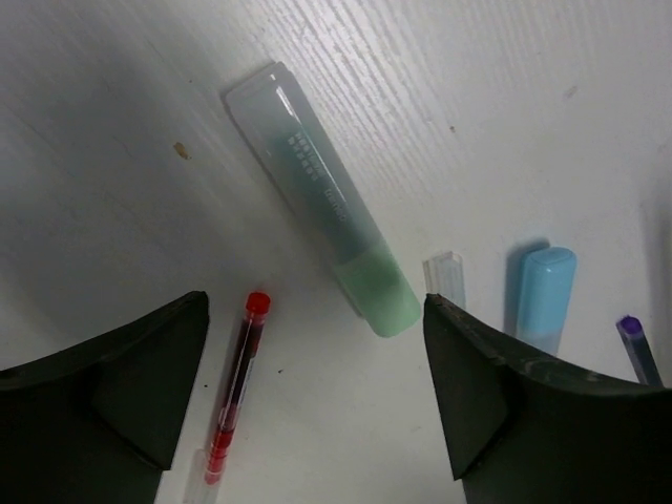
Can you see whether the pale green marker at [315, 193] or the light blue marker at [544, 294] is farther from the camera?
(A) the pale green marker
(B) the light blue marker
(B) the light blue marker
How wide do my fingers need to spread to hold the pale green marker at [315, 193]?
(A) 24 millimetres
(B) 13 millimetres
(A) 24 millimetres
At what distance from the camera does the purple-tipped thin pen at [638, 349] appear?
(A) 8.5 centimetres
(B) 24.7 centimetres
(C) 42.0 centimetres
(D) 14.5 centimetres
(B) 24.7 centimetres
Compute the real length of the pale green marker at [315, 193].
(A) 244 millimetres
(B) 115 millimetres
(B) 115 millimetres
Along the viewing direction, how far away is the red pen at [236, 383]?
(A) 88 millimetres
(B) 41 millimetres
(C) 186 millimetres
(C) 186 millimetres
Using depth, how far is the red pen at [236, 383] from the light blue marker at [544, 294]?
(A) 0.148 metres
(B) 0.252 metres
(A) 0.148 metres
